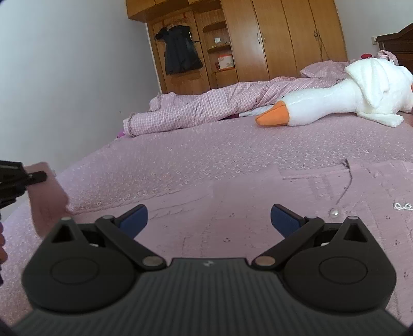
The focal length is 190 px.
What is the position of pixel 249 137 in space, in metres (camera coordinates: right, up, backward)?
(0.129, 0.080, -0.611)

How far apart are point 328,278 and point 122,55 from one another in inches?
113.19

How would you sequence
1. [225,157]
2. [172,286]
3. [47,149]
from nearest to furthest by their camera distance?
1. [172,286]
2. [225,157]
3. [47,149]

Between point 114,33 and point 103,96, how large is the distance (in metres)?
0.99

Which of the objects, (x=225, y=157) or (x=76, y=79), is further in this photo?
(x=76, y=79)

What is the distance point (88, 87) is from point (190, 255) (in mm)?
2152

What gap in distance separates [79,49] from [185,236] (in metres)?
2.28

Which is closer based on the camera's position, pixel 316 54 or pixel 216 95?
pixel 216 95

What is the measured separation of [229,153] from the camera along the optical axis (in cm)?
52.0

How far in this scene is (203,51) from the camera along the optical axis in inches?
107.76

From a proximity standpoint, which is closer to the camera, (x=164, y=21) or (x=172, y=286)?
(x=172, y=286)

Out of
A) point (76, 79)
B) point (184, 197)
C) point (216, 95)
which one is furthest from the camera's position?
point (76, 79)

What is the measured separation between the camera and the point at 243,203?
31.0cm

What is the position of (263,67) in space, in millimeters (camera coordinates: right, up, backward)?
(719, 1251, -2250)

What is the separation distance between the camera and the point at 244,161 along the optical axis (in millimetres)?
459

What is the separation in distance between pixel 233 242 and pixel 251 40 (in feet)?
8.49

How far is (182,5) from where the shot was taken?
89.63 inches

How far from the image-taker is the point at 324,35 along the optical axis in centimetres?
182.3

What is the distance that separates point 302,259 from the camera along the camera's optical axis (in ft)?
0.17

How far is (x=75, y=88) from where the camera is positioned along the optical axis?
1511mm

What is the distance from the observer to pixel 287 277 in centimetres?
4.6

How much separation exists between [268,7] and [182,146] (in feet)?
8.10

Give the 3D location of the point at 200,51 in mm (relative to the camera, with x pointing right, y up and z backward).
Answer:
(-145, 1792, -2744)
